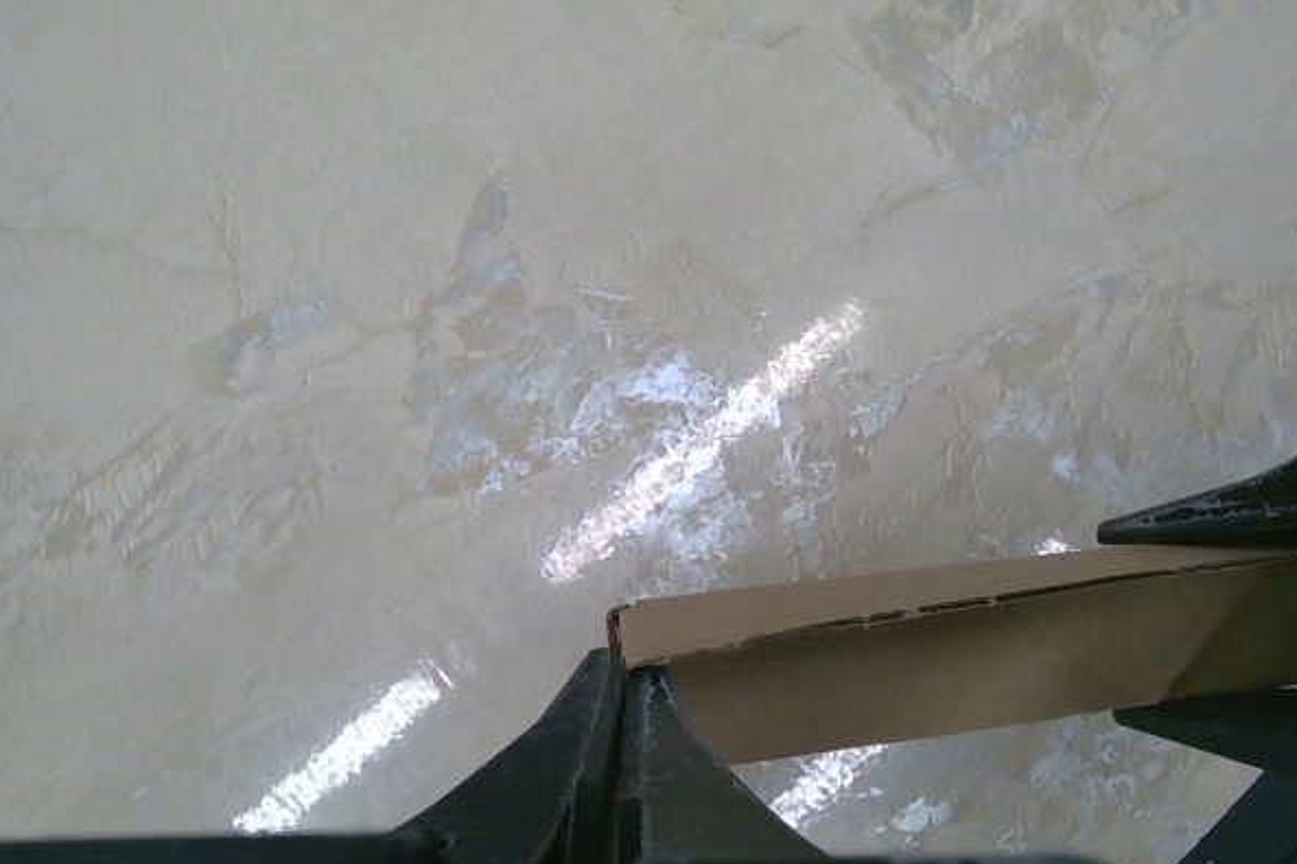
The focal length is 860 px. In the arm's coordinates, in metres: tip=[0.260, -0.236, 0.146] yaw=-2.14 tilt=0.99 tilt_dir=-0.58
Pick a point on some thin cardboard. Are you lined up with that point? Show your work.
Thin cardboard: at (795, 668)
Going straight down, the gripper lands at: (636, 667)
Offset right in the image ≈ 0.029 m
Offset up in the image ≈ 0.001 m
Image right, in the arm's axes = (cos(yaw), sin(yaw)) = (cos(-2.14), sin(-2.14)) = (-0.539, -0.842)
Image up, in the arm's axes = (-sin(yaw), cos(yaw)) = (0.842, -0.539)
Move = offset right × image right + offset up × image up = 0.029 × (-0.539, -0.842) + 0.001 × (0.842, -0.539) = (-0.015, -0.025) m
Target = tip + move = (0.260, -0.236) + (-0.015, -0.025) = (0.245, -0.261) m
Distance to move = √((-0.015)² + (-0.025)²) = 0.029 m
Lined up (within 0.02 m)? 0.029 ≥ 0.02, so no
